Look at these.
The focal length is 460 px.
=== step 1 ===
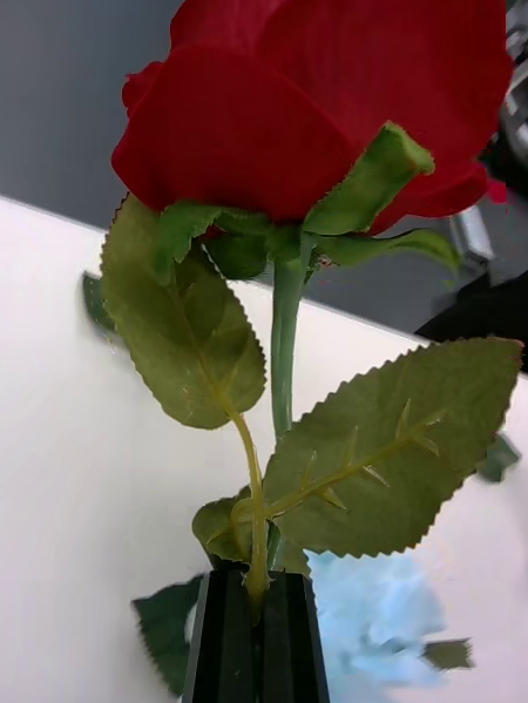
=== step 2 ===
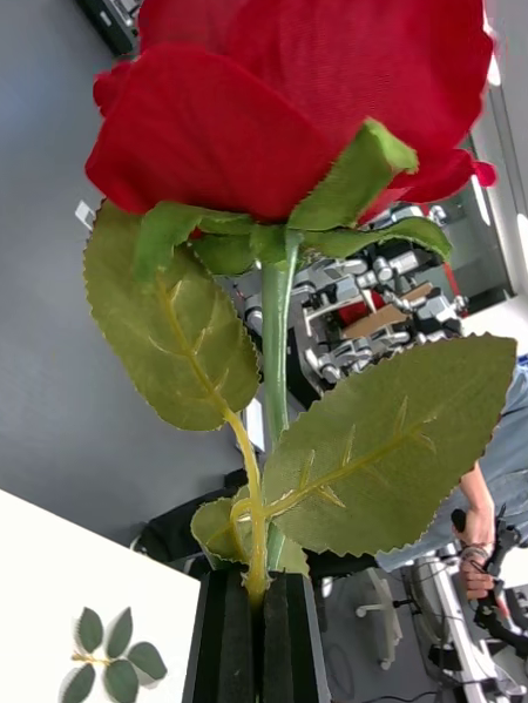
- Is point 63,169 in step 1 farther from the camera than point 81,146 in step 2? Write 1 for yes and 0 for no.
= 0
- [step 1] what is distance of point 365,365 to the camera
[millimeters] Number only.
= 471
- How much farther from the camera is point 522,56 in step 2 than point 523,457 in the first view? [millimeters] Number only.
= 3260
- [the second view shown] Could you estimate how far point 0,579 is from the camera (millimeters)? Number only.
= 432
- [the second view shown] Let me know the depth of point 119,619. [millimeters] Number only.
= 529
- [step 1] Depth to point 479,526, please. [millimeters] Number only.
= 464
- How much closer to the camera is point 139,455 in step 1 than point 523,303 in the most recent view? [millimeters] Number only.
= 4955
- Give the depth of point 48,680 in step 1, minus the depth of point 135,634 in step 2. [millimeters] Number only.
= -310
